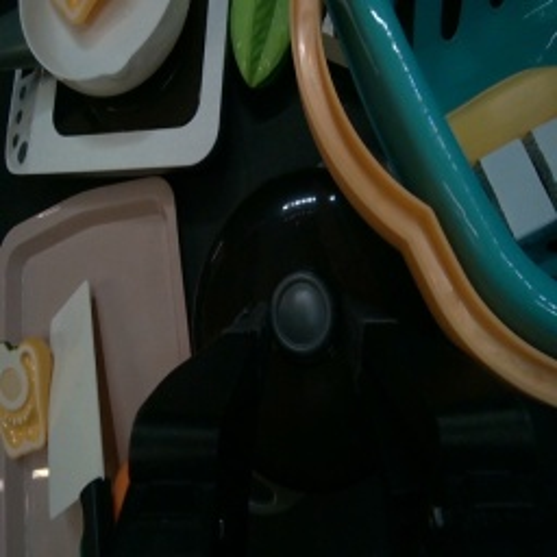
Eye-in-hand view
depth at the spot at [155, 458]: 72 mm
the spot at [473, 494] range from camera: 67 mm
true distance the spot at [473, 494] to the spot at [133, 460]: 69 mm
